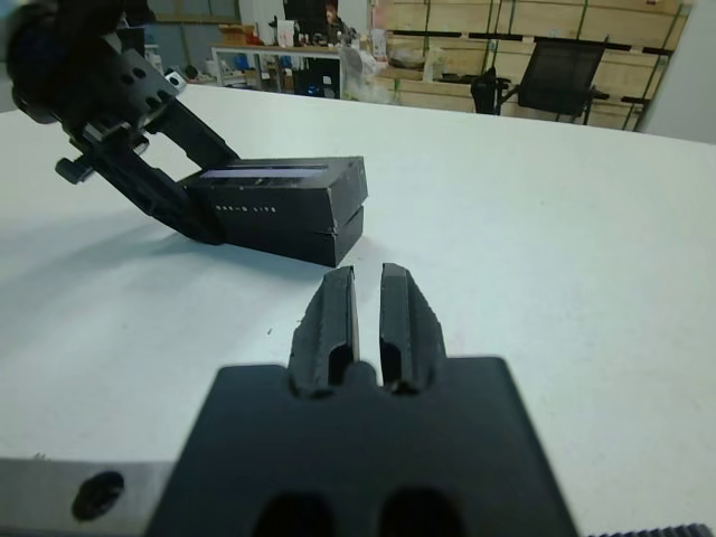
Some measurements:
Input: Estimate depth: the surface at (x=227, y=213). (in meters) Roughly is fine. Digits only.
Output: 0.24
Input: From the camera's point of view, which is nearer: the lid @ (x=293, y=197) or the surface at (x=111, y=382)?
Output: surface at (x=111, y=382)
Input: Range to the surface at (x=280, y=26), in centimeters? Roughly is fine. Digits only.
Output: 292
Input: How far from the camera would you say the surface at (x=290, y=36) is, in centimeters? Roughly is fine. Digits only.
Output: 295
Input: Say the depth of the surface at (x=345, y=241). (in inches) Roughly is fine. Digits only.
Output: 9
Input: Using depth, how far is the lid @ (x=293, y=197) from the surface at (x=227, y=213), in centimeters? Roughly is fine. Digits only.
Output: 6
